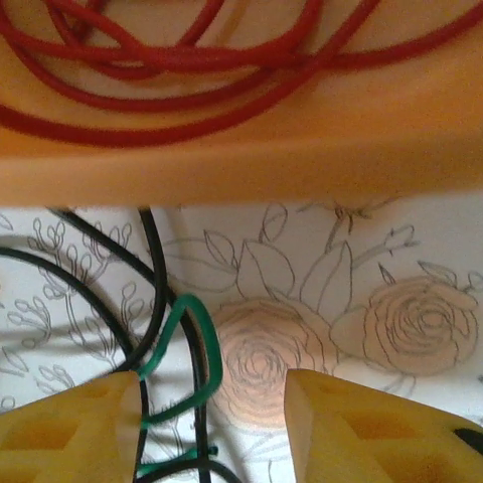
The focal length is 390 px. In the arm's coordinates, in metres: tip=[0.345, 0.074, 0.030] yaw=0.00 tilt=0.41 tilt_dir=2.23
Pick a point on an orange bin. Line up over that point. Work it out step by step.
Orange bin: pixel (342, 143)
Going straight down, the gripper lands at: (224, 367)
Offset right in the picture ~ 0.025 m
Offset up in the picture ~ 0.051 m
Picture right, in the arm's axes = (cos(yaw), sin(yaw)) = (cos(0.00), sin(0.00)) = (1.000, 0.000)
Picture up, in the arm's axes = (-sin(yaw), cos(yaw)) = (0.000, 1.000)
Move = offset right * picture right + offset up * picture up = 0.025 * (1.000, 0.000) + 0.051 * (0.000, 1.000) = (0.025, 0.051) m
Target = tip + move = (0.345, 0.074) + (0.025, 0.051) = (0.370, 0.125) m
Length of the move = sqrt(0.025**2 + 0.051**2) = 0.057 m
Lined up before moving (within 0.02 m)? 0.057 >= 0.02, so no
